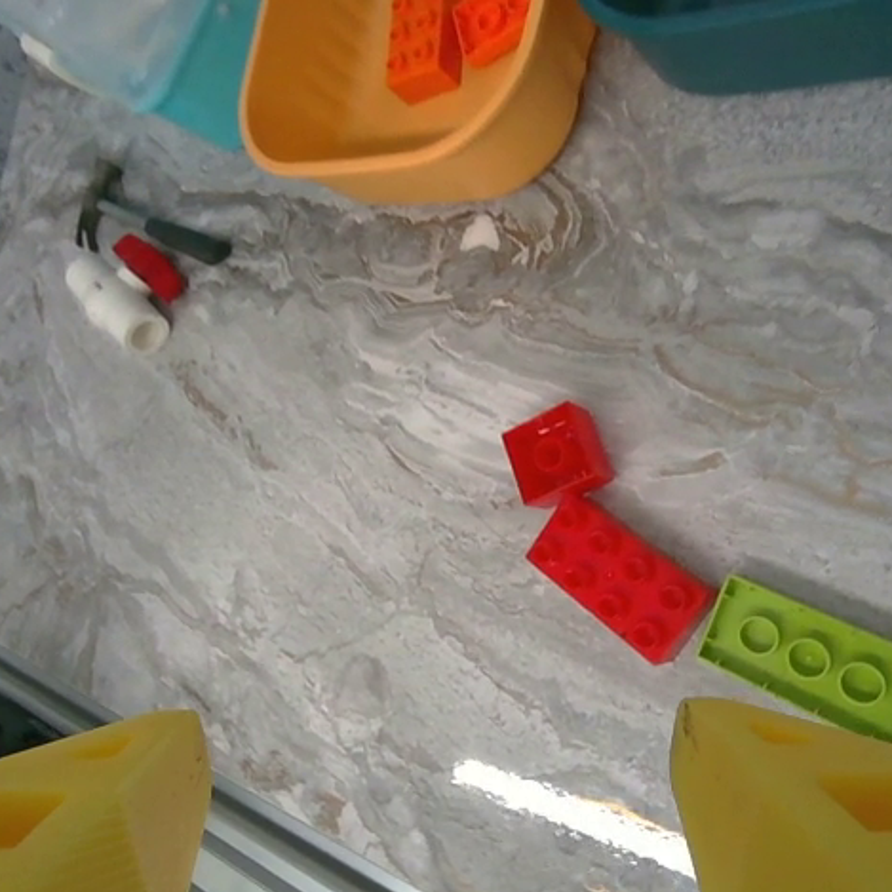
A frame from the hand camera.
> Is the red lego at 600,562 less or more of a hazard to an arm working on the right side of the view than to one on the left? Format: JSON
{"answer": "more"}
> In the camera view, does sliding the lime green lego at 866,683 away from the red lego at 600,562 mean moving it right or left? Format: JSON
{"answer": "right"}
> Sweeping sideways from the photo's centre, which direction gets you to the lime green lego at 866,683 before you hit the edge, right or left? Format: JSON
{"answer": "right"}
